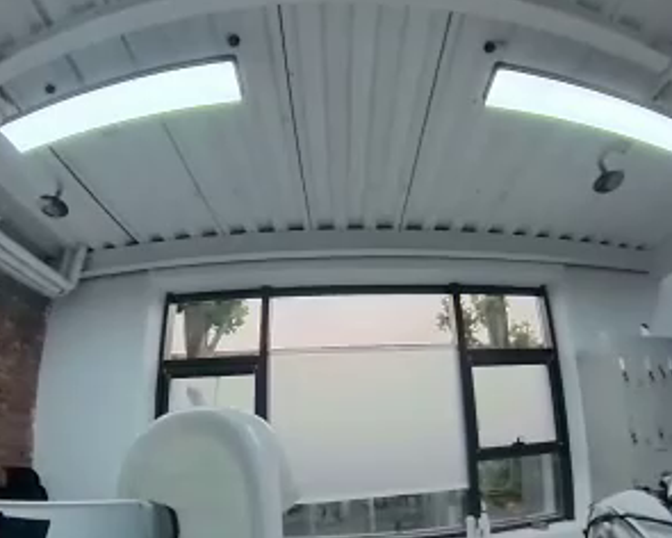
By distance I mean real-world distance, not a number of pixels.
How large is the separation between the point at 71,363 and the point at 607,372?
4.21 meters

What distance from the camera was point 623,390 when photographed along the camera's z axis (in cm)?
175.6

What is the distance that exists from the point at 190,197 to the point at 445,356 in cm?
227.5

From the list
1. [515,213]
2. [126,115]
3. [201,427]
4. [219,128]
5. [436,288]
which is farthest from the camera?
[436,288]

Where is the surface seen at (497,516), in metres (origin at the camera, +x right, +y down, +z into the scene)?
(1.278, 1.901, 2.026)

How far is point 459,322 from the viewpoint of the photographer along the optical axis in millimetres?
2763

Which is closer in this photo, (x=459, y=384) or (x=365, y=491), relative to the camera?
(x=365, y=491)

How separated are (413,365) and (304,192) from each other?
1.55 meters

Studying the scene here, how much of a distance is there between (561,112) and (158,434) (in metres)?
1.78

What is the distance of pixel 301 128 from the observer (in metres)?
1.99

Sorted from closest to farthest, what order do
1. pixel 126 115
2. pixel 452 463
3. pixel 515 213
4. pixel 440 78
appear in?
pixel 126 115, pixel 440 78, pixel 452 463, pixel 515 213

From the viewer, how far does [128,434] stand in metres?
2.20

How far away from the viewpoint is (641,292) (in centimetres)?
263.0

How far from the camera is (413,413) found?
2437 millimetres

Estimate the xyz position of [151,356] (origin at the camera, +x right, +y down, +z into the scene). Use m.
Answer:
(-1.507, 0.630, 2.587)

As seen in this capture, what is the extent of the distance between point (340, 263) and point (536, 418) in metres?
2.09

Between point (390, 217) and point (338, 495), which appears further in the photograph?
point (390, 217)

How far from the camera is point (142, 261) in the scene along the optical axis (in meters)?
2.75

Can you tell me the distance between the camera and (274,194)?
2449mm

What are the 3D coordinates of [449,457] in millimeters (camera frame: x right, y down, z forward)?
(877, 1423, 2258)

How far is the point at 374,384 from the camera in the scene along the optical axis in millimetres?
2567

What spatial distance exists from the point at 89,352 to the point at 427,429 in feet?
9.28
